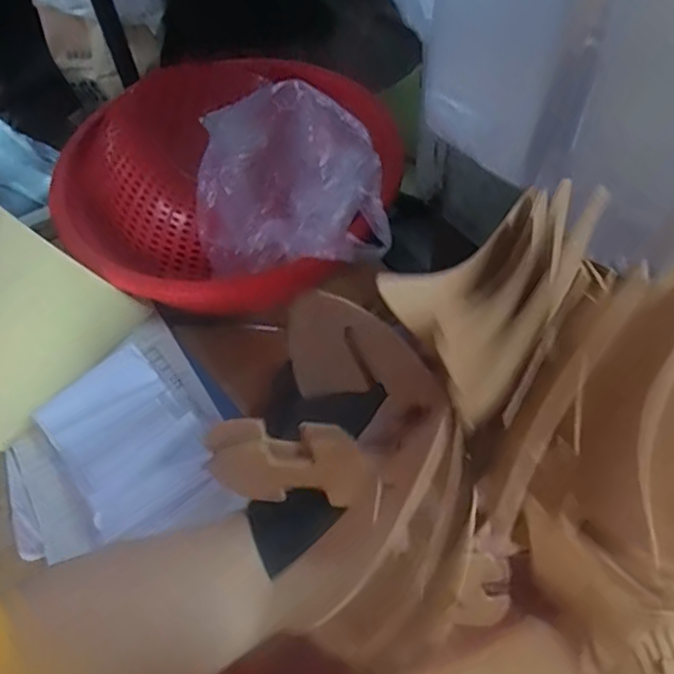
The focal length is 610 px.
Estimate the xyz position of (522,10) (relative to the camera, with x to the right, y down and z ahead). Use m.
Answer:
(0.098, -0.172, 0.321)

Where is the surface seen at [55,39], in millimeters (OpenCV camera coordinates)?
(-851, -900, 1844)

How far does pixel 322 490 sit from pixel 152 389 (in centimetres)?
38.6

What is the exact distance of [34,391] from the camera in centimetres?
64.1

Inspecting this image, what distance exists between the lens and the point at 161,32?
2036 millimetres

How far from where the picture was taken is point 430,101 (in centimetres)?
39.4

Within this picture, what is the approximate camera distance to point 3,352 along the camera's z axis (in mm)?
629

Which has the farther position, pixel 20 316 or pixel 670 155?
pixel 20 316

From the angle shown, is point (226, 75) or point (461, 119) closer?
point (461, 119)

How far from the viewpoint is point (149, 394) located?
620 mm

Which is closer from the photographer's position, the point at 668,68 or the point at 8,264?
the point at 668,68

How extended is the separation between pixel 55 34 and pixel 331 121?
65.78 inches

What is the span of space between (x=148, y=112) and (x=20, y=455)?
0.386 meters

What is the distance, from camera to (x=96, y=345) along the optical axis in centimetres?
66.9

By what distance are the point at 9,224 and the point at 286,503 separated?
0.456 meters

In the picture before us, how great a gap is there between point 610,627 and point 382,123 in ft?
2.033

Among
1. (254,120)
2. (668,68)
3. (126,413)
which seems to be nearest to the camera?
(668,68)

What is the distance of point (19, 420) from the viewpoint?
631 millimetres

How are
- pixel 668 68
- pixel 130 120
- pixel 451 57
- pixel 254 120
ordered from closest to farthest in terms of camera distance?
1. pixel 668 68
2. pixel 451 57
3. pixel 254 120
4. pixel 130 120

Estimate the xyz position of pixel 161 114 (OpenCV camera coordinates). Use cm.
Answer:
(-19.2, -24.3, 66.7)

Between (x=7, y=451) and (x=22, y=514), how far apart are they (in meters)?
0.066

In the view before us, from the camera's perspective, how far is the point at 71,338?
2.135ft

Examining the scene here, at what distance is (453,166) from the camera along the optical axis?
0.535 meters
